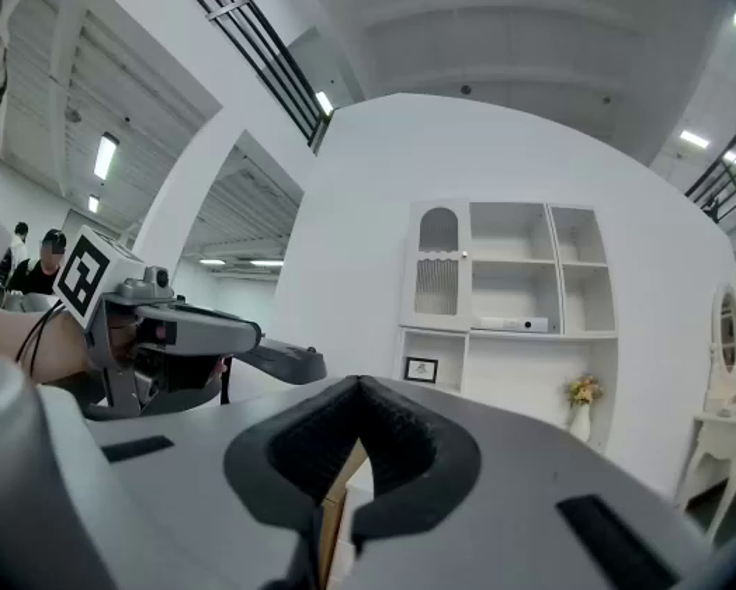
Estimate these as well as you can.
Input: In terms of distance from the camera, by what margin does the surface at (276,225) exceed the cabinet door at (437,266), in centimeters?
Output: Around 191.3 centimeters
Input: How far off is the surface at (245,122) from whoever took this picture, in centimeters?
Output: Around 103.6 centimeters
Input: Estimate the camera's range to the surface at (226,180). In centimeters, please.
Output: Around 189.9 centimeters
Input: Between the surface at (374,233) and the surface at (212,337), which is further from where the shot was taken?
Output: The surface at (374,233)
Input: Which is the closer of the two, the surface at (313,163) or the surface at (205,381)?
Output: The surface at (205,381)
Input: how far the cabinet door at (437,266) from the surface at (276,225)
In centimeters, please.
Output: Around 267.6 centimeters
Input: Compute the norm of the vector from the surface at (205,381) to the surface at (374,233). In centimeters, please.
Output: Around 129.1 centimeters
